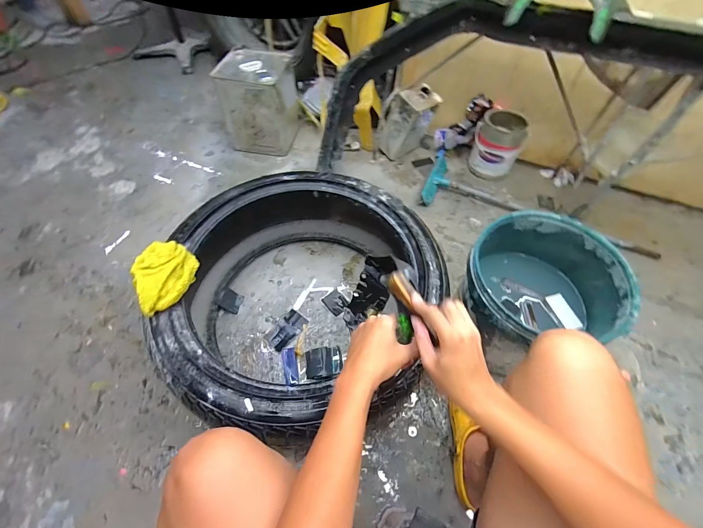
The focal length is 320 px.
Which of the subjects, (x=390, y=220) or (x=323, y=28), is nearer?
(x=390, y=220)

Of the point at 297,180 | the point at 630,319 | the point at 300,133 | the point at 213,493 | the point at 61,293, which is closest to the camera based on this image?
the point at 213,493

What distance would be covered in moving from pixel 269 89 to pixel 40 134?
103.9 cm

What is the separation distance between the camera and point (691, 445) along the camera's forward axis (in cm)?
75.7

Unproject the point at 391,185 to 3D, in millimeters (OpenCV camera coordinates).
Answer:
(161, -313, 1257)

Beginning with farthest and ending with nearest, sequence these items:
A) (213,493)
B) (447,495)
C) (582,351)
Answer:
1. (447,495)
2. (582,351)
3. (213,493)

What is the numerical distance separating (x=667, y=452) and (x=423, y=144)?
1.248 metres

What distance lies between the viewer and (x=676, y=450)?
748 mm

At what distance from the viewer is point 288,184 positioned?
85.9cm

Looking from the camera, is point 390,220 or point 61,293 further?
point 61,293

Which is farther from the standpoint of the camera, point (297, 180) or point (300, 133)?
point (300, 133)

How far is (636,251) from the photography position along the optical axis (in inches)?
43.06

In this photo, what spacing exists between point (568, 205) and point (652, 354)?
0.518 meters

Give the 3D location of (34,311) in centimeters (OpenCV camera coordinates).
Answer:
(-90.7, 13.7, 90.5)

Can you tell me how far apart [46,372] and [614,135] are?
5.606 ft

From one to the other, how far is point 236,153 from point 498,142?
3.475 ft

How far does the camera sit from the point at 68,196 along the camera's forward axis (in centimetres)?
115.8

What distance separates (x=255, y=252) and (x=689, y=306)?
136.7 cm

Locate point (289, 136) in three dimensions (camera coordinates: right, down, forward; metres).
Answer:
(-0.246, -0.510, 1.263)

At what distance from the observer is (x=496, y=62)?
1.138 m

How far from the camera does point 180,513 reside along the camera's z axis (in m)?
0.317

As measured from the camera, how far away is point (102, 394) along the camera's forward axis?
31.11 inches

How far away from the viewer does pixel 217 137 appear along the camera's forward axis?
4.566 feet
